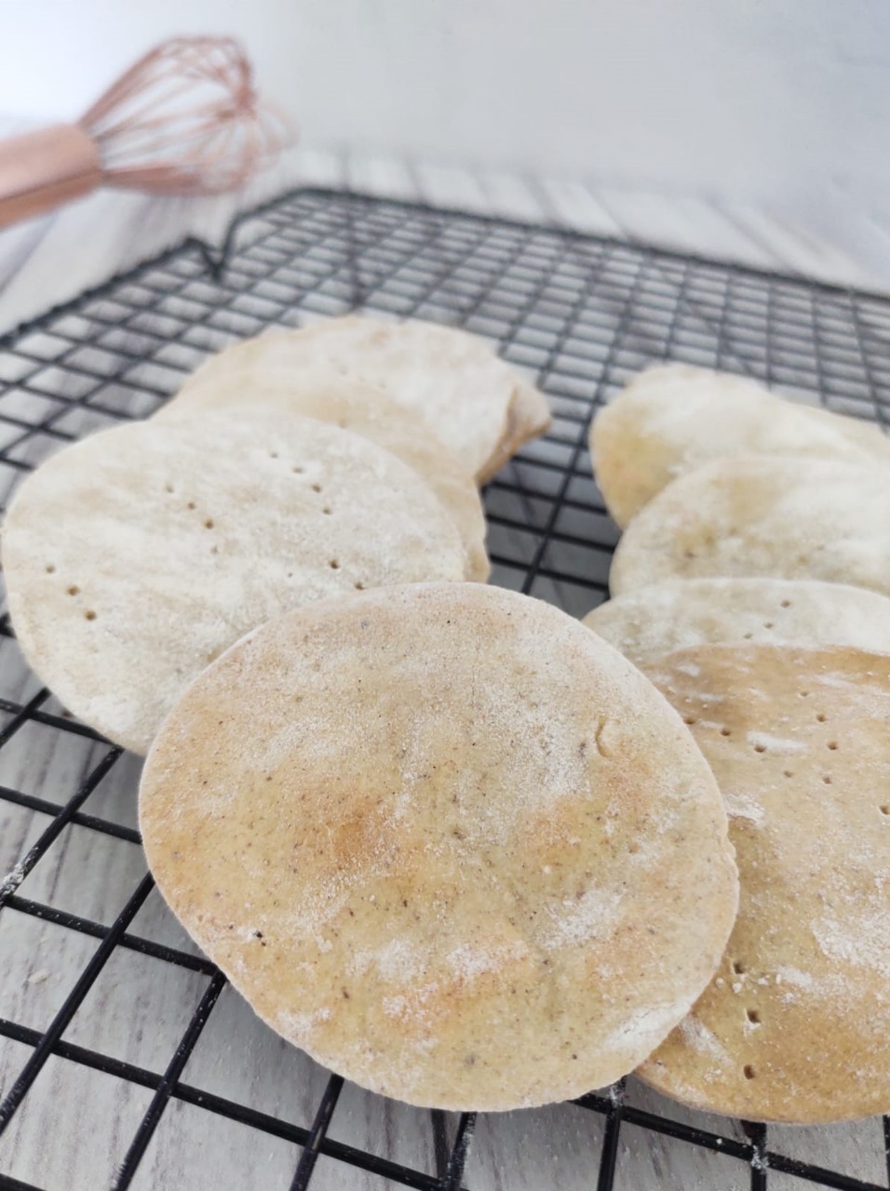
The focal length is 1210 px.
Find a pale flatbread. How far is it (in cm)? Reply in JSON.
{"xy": [445, 846], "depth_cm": 22.3}
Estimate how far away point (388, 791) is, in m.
0.227
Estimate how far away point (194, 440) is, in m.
0.281
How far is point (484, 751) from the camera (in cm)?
23.0
